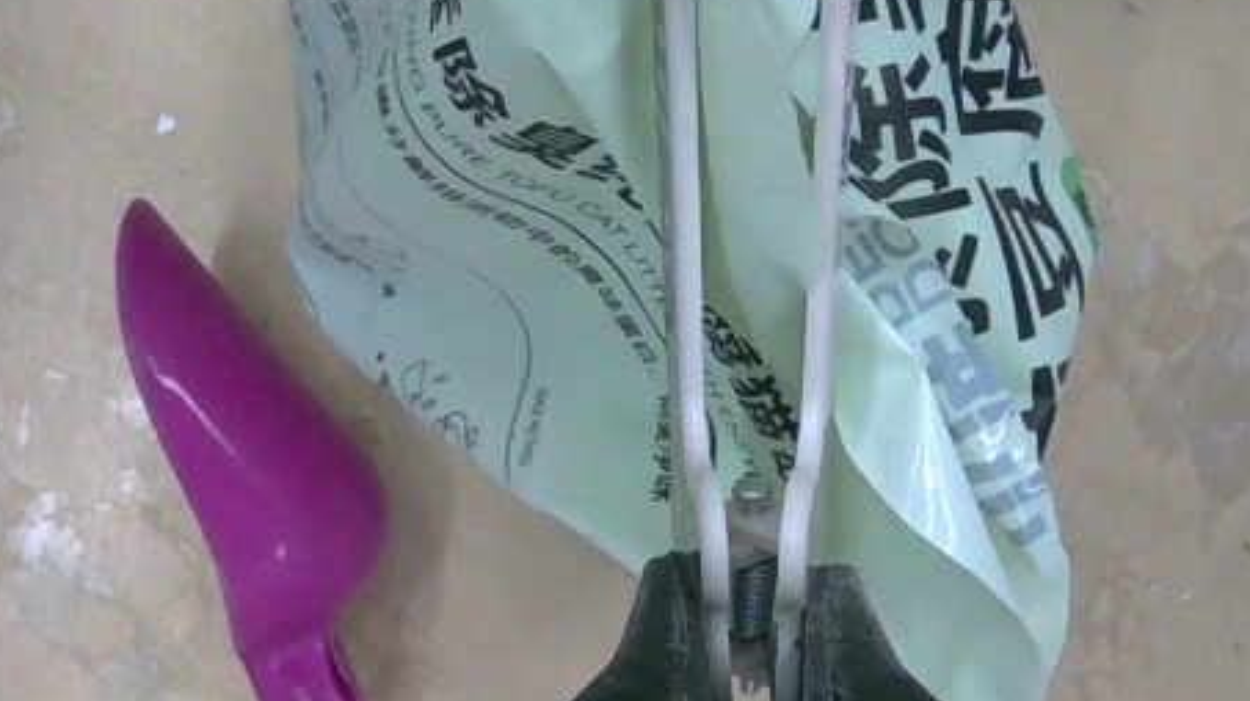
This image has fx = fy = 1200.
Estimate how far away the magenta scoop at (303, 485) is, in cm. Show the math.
Physical size ≈ 4.4 cm
Opposite edges: (200, 524), (368, 461)
Apparent size = sqrt((368 - 200)^2 + (524 - 461)^2) = 179 px
Depth = focal length * physical size / apparent size = 1200 * 4.4 / 179 = 29.5 cm
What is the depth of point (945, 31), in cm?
16.0
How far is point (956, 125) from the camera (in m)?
0.165
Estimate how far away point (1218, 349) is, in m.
0.381
